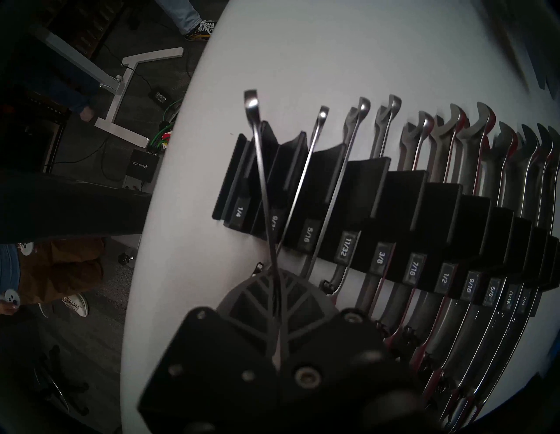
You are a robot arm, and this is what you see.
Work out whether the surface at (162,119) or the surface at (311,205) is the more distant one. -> the surface at (162,119)
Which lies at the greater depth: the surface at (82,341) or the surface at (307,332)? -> the surface at (82,341)
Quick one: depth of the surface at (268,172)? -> about 11.9 cm
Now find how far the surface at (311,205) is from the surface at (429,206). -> about 6.0 cm
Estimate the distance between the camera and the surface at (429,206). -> about 10.0 cm
